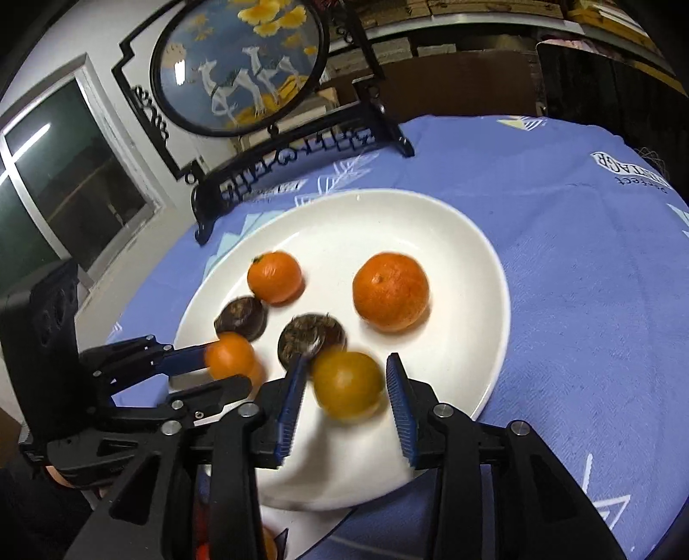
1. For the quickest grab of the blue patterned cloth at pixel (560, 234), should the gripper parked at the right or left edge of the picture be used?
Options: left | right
right
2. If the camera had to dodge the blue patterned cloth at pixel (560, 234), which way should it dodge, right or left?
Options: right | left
left
